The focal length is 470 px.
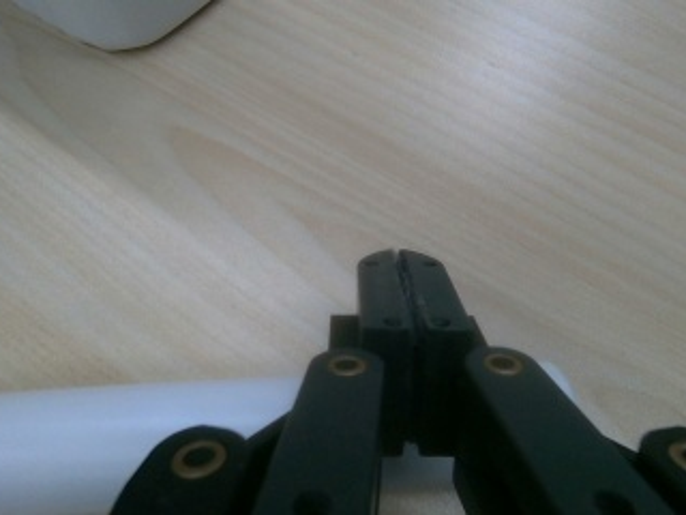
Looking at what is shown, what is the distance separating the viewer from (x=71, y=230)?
0.440ft

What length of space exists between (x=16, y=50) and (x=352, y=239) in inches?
5.28

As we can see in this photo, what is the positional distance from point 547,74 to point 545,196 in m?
0.055

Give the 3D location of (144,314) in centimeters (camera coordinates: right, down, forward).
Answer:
(-5.3, 1.5, 12.5)

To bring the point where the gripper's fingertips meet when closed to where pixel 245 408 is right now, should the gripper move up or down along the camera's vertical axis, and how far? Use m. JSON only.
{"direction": "down", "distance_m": 0.022}

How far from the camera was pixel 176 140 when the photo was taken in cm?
14.9

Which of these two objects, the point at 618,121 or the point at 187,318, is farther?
the point at 618,121

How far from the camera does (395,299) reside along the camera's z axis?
0.086m

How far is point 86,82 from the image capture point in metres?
0.157

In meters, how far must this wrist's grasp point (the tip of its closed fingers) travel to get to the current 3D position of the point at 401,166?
0.053

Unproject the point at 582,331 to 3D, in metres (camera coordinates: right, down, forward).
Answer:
(0.068, 0.021, 0.130)

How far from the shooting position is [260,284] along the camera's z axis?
0.131m

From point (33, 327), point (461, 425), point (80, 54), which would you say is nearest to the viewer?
point (461, 425)

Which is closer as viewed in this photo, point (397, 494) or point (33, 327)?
point (397, 494)

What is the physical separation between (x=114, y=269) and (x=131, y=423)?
56mm

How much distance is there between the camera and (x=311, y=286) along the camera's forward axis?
0.131 meters

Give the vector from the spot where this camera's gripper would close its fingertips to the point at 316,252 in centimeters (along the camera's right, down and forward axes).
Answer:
(-1.9, -0.8, 2.4)

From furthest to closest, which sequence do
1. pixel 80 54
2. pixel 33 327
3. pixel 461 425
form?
1. pixel 80 54
2. pixel 33 327
3. pixel 461 425

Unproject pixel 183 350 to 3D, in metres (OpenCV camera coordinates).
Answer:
(-0.041, 0.024, 0.122)

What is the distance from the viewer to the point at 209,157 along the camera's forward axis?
0.482ft

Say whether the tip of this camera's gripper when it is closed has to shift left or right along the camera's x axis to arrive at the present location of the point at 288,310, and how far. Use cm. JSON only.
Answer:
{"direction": "left", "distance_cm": 2.6}

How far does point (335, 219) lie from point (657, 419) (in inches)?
4.06

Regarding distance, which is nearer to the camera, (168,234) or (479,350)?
(479,350)

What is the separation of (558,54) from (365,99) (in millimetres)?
80

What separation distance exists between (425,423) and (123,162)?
120 mm

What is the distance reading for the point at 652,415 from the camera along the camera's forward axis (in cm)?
12.1

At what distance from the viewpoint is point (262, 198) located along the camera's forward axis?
14.2 cm
